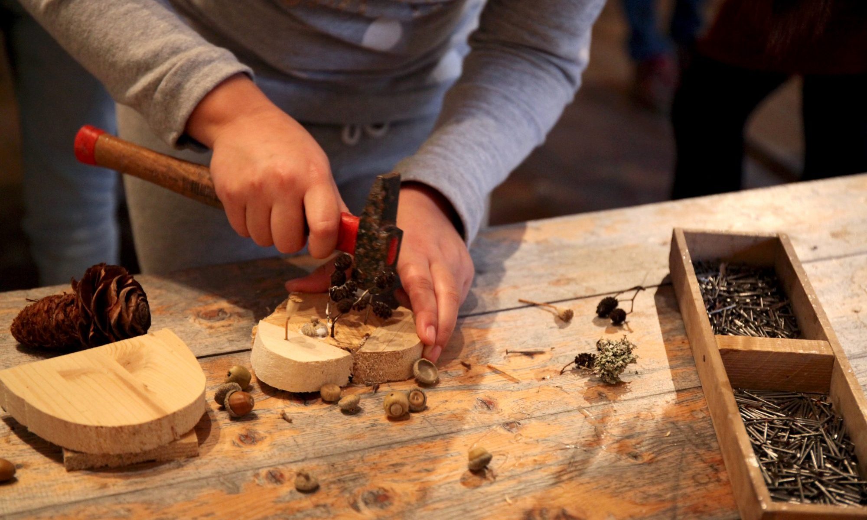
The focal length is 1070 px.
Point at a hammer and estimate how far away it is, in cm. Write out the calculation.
Pixel: (178, 177)
Opposite edges: (77, 140), (394, 249)
Apparent size = √((394 - 77)² + (249 - 140)²) = 335 px
Real size ≈ 26.4 cm
Distance from the camera = focal length · real size / apparent size = 1070 · 26.4 / 335 = 84.3 cm
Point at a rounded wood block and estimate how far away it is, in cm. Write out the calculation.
Pixel: (332, 353)
Opposite edges: (252, 350), (420, 346)
Apparent size = √((420 - 252)² + (350 - 346)²) = 168 px
Real size ≈ 12.1 cm
Distance from the camera = focal length · real size / apparent size = 1070 · 12.1 / 168 = 77.1 cm
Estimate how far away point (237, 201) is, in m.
0.796
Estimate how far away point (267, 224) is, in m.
0.798
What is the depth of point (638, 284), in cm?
91.0
